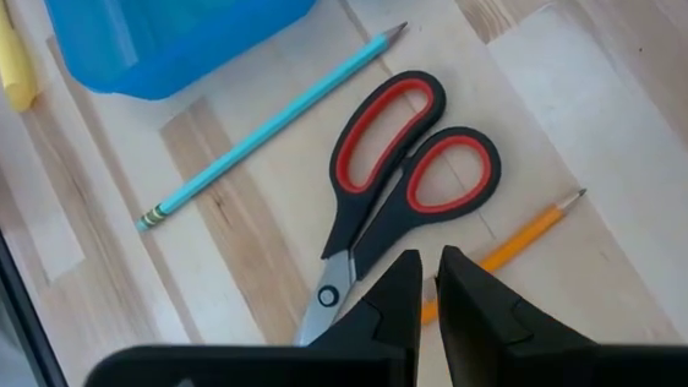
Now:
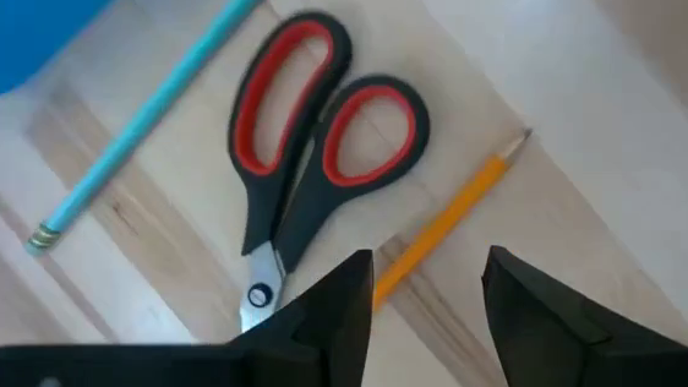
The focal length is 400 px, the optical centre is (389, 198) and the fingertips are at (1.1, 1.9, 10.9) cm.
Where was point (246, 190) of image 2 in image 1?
[337, 203]
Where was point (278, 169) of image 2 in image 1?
[368, 190]
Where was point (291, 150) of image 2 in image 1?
[382, 176]
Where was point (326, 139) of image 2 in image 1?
[414, 171]
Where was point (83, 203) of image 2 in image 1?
[193, 195]
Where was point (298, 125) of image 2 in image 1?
[390, 158]
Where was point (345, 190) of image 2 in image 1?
[420, 216]
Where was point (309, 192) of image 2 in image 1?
[389, 213]
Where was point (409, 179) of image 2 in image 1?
[475, 216]
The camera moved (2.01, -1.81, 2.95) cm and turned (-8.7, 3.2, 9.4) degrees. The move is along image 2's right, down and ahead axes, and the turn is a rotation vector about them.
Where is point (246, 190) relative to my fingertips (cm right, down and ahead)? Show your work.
Match in image 1: (337, 203)
Lens distortion: small
Corrected for the turn = (337, 203) rotated by (8.7, -3.2, -9.4) degrees = (310, 152)
Parallax in x = 310 - 246 = 64 px
Pixels from centre = 310 - 389 = -79 px
Depth = (focal length * move right - pixels from centre * move ahead) / parallax = (400 * 2.01 - (-79) * 2.95) / 64 = (804 - (-233.05)) / 64 = 1037.05 / 64 = 16.2 cm
Right of the camera = (x - centre x) * depth / focal length = (246 - 389) * 16.2 / 400 = -5.8 cm
Down from the camera = (y - centre y) * depth / focal length = (190 - 198) * 16.2 / 400 = -0.3 cm
From the fingertips = (right, down, depth) - fingertips = (-5.8, -0.3, 16.2) - (1.1, 1.9, 10.9) = (-6.9, -2.2, 5.3) cm
Is that point where the fingertips would close? no
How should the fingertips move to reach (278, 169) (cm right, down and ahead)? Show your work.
Match in image 1: (368, 190)
Lens distortion: small
Corrected for the turn = (368, 190) rotated by (8.7, -3.2, -9.4) degrees = (339, 134)
Parallax in x = 339 - 278 = 61 px
Pixels from centre = 339 - 389 = -50 px
Depth = (focal length * move right - pixels from centre * move ahead) / parallax = (400 * 2.01 - (-50) * 2.95) / 61 = (804 - (-147.5)) / 61 = 951.5 / 61 = 15.6 cm
Right of the camera = (x - centre x) * depth / focal length = (278 - 389) * 15.6 / 400 = -4.3 cm
Down from the camera = (y - centre y) * depth / focal length = (169 - 198) * 15.6 / 400 = -1.1 cm
From the fingertips = (right, down, depth) - fingertips = (-4.3, -1.1, 15.6) - (1.1, 1.9, 10.9) = (-5.4, -3.0, 4.7) cm
Is that point where the fingertips would close? no
